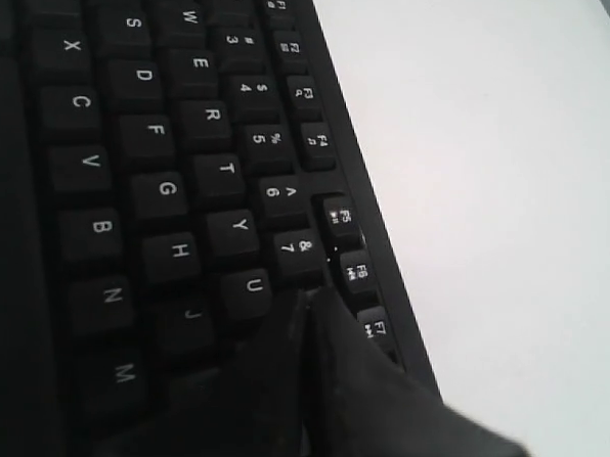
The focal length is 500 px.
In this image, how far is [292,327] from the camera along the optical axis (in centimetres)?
9.5

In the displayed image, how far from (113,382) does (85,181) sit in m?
0.053

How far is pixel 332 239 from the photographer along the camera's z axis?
163mm

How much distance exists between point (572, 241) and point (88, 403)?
0.764 ft

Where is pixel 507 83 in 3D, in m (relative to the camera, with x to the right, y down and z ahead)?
(0.111, -0.080, 0.278)

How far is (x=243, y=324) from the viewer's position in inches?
5.56

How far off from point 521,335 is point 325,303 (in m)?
0.147

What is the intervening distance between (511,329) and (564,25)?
8.76 inches

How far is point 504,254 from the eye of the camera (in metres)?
0.232

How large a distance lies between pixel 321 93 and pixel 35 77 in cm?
9.3

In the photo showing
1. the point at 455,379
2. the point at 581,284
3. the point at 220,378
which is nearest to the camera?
the point at 220,378

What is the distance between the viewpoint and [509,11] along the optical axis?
0.304m

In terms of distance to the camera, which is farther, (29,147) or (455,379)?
(455,379)

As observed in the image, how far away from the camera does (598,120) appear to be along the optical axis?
30.8 cm

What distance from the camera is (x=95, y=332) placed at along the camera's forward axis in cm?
12.5

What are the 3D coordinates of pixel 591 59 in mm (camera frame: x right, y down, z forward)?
(186, -110, 329)

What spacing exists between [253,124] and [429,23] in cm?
14.8

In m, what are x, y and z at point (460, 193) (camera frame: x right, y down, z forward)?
(0.071, -0.016, 0.232)

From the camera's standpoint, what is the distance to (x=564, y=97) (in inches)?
11.77

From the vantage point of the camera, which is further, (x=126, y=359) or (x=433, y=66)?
(x=433, y=66)

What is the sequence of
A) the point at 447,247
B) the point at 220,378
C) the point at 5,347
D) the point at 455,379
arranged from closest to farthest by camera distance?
the point at 220,378 < the point at 5,347 < the point at 455,379 < the point at 447,247

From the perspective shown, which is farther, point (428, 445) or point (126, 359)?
point (126, 359)

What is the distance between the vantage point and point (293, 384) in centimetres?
7.6
